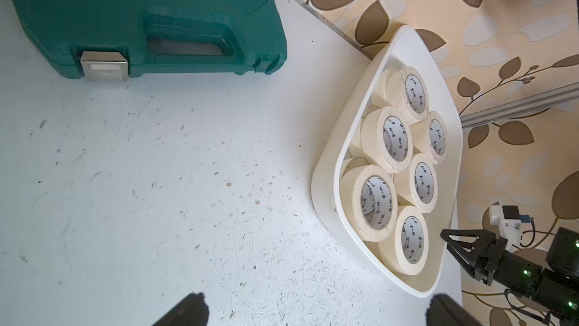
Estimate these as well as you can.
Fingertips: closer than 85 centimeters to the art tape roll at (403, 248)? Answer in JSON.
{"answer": true}
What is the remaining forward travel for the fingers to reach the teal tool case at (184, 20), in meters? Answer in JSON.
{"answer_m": 0.225}
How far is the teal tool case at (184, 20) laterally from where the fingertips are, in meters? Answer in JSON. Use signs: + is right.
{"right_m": -0.141}
